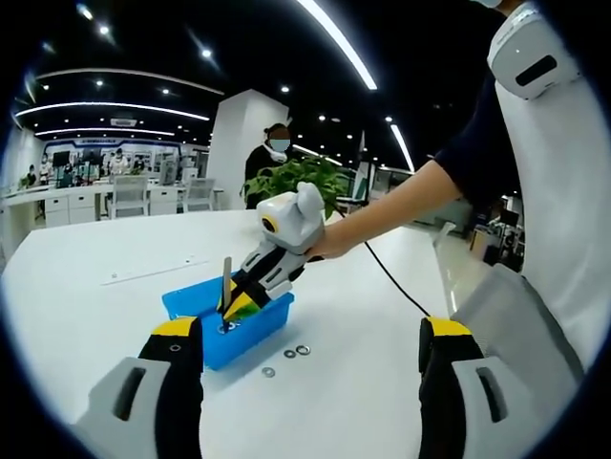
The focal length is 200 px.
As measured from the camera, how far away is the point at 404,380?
19.2 centimetres

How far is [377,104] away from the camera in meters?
3.289

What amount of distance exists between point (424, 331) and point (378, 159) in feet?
20.021

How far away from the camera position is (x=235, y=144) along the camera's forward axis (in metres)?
3.001

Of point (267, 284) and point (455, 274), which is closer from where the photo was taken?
point (267, 284)

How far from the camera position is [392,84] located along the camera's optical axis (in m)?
2.502

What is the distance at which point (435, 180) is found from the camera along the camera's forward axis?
0.244 m

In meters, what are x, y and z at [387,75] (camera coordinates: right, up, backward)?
(1.198, 2.404, -2.276)

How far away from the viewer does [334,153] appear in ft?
18.068

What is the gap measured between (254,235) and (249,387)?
0.624 meters

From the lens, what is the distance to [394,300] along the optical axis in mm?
415

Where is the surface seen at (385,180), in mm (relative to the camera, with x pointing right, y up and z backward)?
(2143, 1419, -5351)

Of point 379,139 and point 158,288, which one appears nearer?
point 158,288

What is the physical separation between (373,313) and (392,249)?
584mm

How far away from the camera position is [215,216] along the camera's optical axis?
973 mm

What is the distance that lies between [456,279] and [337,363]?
12.189ft

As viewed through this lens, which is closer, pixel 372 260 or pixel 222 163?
pixel 372 260

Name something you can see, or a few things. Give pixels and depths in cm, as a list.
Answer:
- container [214, 347]: 16.8 cm
- washers [289, 353]: 23.6 cm
